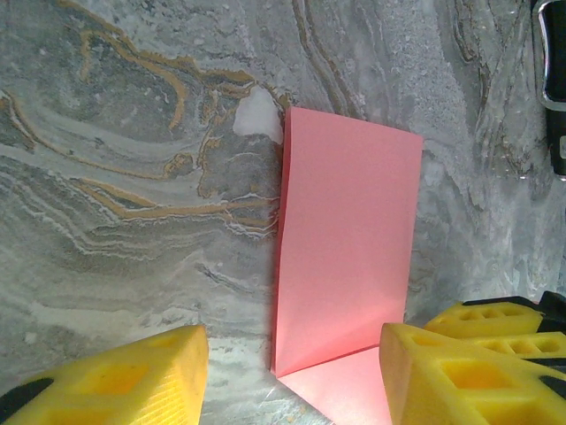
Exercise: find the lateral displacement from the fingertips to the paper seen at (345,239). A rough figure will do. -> Right 1 in
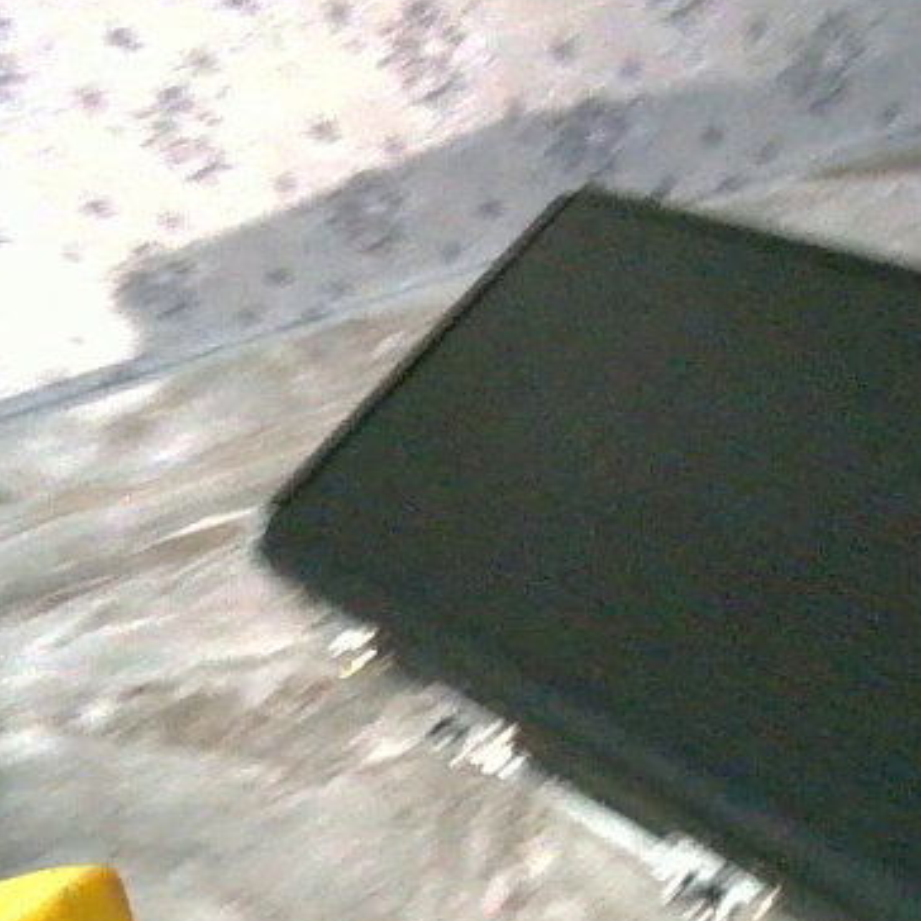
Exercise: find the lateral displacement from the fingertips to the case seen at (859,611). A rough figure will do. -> Right 3 in
